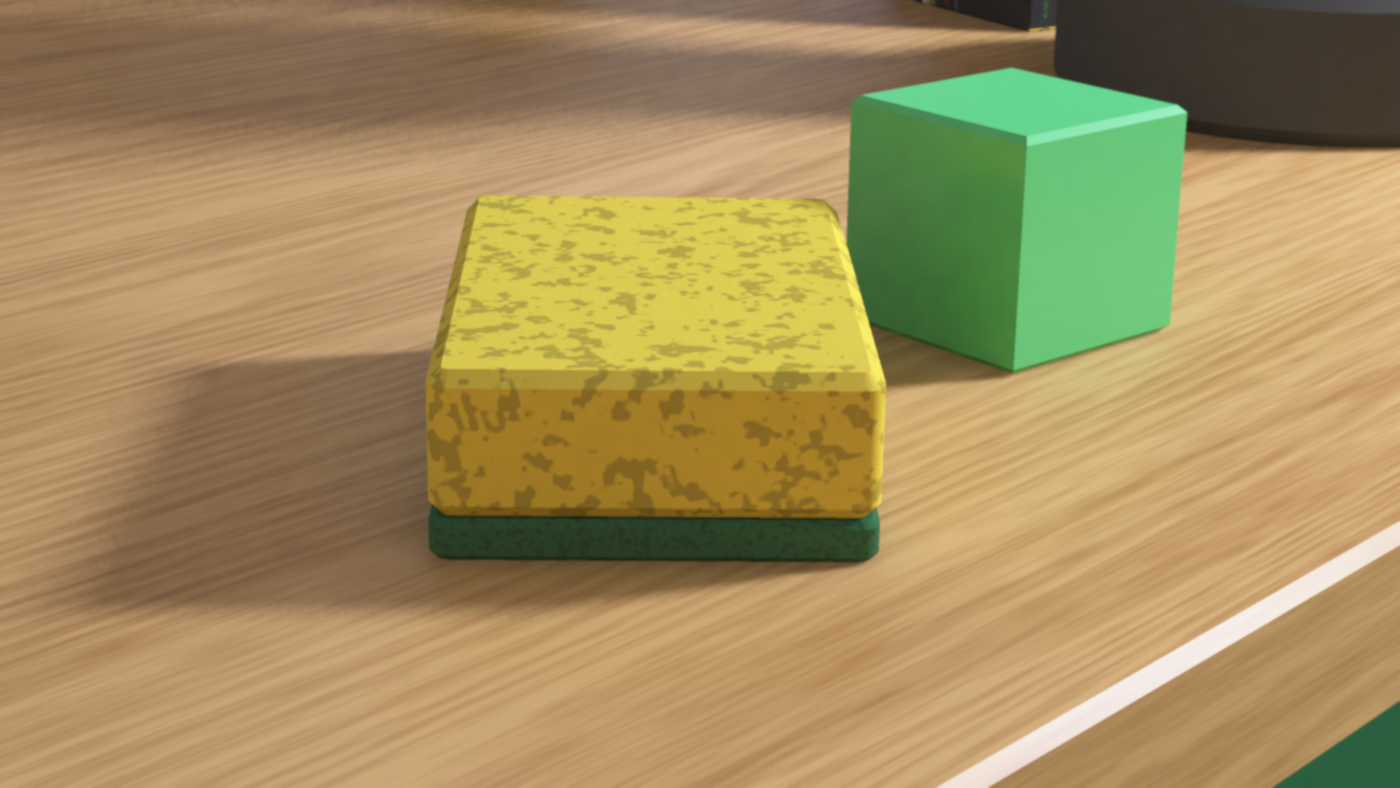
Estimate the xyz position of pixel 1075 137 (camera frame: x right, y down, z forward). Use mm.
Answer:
(60, -41, 409)

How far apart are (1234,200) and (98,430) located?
0.819ft

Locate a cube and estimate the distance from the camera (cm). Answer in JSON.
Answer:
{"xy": [1014, 215], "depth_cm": 40.7}

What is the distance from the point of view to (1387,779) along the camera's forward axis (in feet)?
7.123

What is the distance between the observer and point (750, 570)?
0.337m

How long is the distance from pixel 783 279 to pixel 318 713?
110mm

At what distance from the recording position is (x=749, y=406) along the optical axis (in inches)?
13.05

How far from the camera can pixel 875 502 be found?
0.337 m

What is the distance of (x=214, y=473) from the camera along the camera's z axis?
1.206 feet

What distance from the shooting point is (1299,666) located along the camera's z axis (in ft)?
1.112

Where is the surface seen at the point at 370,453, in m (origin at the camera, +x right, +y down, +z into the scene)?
(-0.049, 0.009, 0.376)

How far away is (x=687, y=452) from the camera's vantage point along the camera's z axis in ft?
1.094

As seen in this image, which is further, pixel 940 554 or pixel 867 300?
pixel 867 300

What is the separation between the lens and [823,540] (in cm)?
33.8

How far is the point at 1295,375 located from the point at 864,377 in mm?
115

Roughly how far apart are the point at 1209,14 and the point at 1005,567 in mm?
263

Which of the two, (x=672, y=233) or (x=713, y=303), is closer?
(x=713, y=303)
